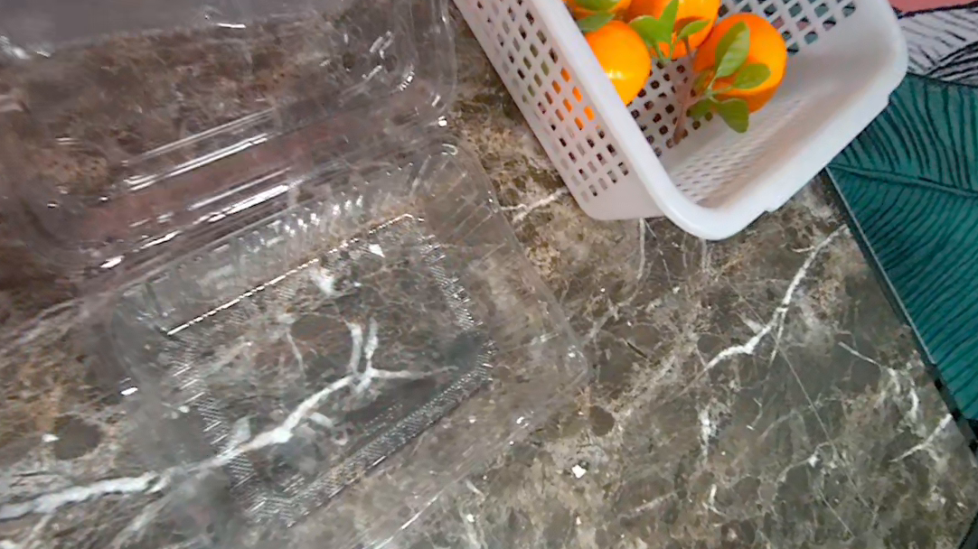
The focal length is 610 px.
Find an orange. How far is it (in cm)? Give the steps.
Pixel: (615, 43)
Opposite edges: (605, 24), (642, 88)
Size in the image = √((642 − 605)² + (88 − 24)²) = 74 px
Real size ≈ 3.9 cm
Depth = focal length × real size ÷ size in the image = 610 × 3.9 ÷ 74 = 32.1 cm
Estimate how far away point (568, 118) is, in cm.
32.4
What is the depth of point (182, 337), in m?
0.27
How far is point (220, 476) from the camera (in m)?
0.26
